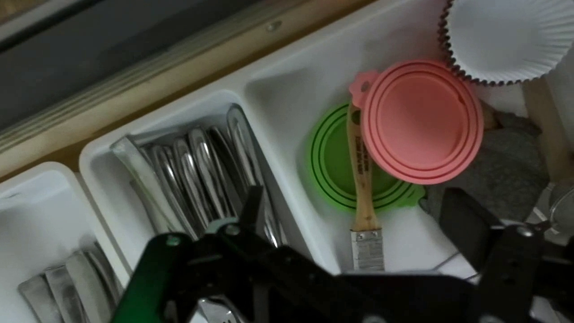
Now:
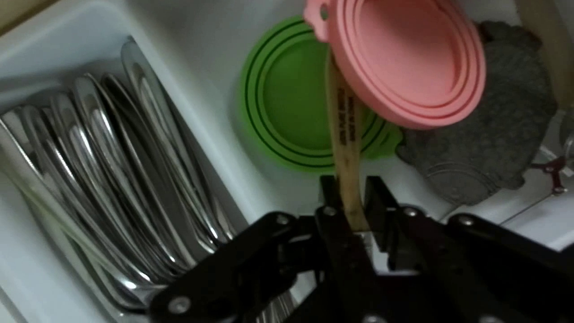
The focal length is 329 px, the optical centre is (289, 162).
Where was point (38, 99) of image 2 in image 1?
[164, 142]
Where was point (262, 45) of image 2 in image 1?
[327, 115]
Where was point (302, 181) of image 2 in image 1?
[346, 218]
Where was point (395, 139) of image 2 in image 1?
[418, 194]
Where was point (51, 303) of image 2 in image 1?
hidden
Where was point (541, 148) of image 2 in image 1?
[534, 211]
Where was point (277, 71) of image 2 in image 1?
[336, 135]
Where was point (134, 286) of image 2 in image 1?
hidden
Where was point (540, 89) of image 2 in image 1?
[536, 167]
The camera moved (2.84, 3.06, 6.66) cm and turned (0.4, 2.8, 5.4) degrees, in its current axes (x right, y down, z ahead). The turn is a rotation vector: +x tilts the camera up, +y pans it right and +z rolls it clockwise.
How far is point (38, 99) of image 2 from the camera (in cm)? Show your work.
Match in image 1: (164, 142)
Lens distortion: small
Corrected for the turn = (164, 142) rotated by (-0.4, -2.8, -5.4) degrees = (144, 157)
Disparity in x = 144 − 38 = 106 px
Pixels from centre = 144 − 289 = -145 px
Depth = (focal length × move right − pixels from centre × move ahead) / disparity = (329 × 2.84 − (-145) × 6.66) / 106 = (934.36 − (-965.7)) / 106 = 1900.06 / 106 = 17.9 cm
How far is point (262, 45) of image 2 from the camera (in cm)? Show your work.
Match in image 1: (327, 115)
Lens distortion: small
Corrected for the turn = (327, 115) rotated by (-0.4, -2.8, -5.4) degrees = (306, 115)
Disparity in y = 115 − 45 = 70 px
Pixels from centre = 115 − 162 = -47 px
Depth = (focal length × move down − pixels from centre × move ahead) / disparity = (329 × 3.06 − (-47) × 6.66) / 70 = (1006.74 − (-313.02)) / 70 = 1319.76 / 70 = 18.9 cm
